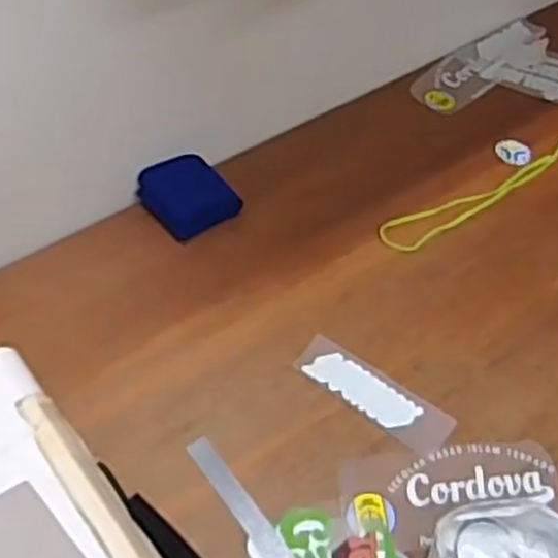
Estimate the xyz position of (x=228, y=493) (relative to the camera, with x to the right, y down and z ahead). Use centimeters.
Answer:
(-5.4, 23.0, 90.3)

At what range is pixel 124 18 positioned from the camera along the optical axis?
104.4 centimetres

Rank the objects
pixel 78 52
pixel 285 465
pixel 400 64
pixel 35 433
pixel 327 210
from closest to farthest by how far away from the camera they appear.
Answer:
pixel 35 433, pixel 285 465, pixel 78 52, pixel 327 210, pixel 400 64

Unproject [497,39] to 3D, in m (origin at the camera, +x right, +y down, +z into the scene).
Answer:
(0.402, -0.440, 1.448)

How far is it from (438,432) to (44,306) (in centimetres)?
52.1

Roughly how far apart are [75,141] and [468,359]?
0.587 meters

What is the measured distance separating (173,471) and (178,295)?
0.806 feet

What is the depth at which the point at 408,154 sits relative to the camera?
1236mm

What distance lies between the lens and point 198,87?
1.151 metres

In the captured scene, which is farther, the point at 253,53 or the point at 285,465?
the point at 253,53

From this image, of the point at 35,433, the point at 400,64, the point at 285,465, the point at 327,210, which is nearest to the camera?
the point at 35,433

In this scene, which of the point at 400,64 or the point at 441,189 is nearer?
the point at 441,189

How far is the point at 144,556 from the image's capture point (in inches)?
27.38

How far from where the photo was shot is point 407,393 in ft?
3.225

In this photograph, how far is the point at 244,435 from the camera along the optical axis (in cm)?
95.0

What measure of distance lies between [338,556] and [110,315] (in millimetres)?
416

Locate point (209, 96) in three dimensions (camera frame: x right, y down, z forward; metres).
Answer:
(-0.100, -0.263, 1.166)

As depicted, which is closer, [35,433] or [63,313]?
[35,433]

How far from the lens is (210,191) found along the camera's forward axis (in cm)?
114.9

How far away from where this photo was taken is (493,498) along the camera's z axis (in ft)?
2.906

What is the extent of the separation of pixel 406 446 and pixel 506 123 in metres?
0.631

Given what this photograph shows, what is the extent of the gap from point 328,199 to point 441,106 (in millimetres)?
311

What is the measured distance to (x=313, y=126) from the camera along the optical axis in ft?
4.203
